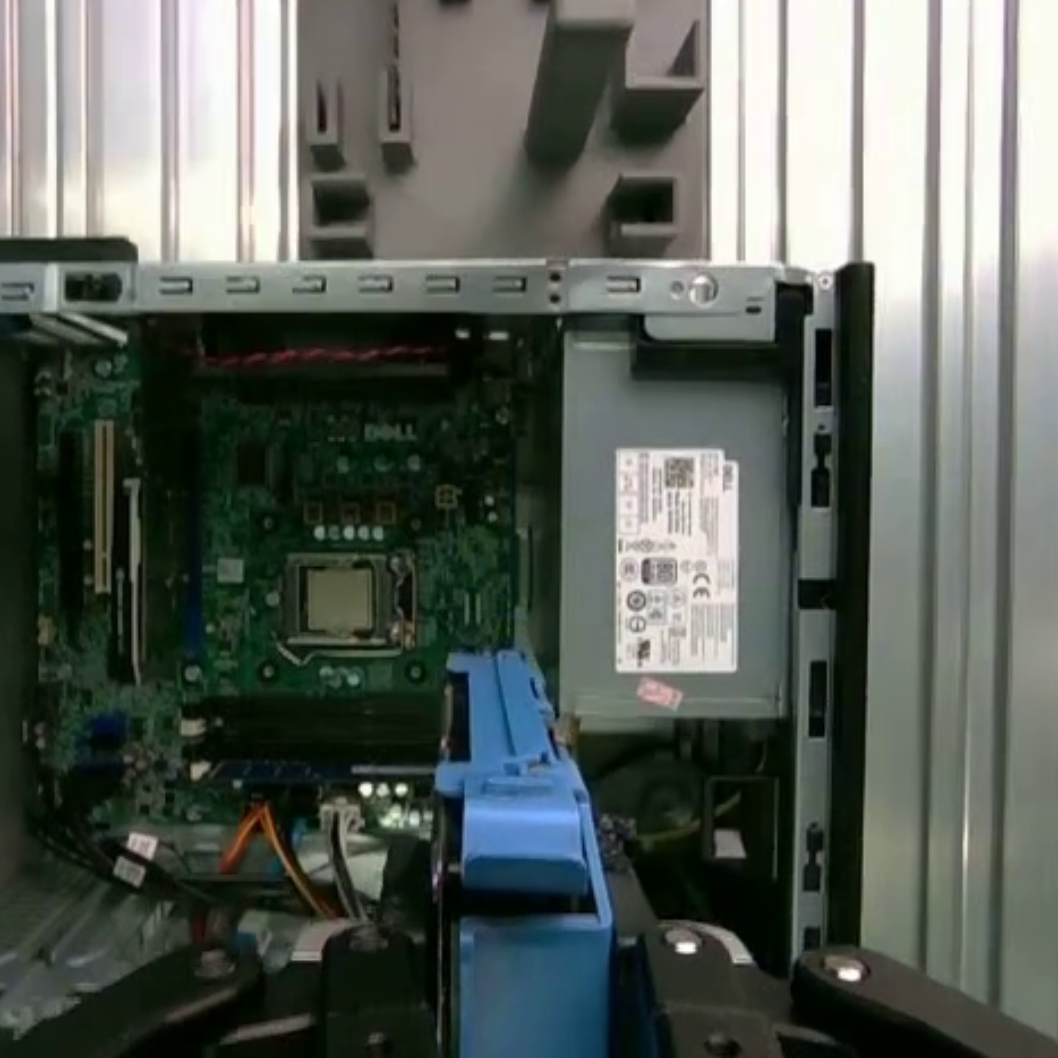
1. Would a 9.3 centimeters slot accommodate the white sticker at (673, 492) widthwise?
Yes.
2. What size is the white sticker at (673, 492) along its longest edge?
Approx. 7.7 centimeters.
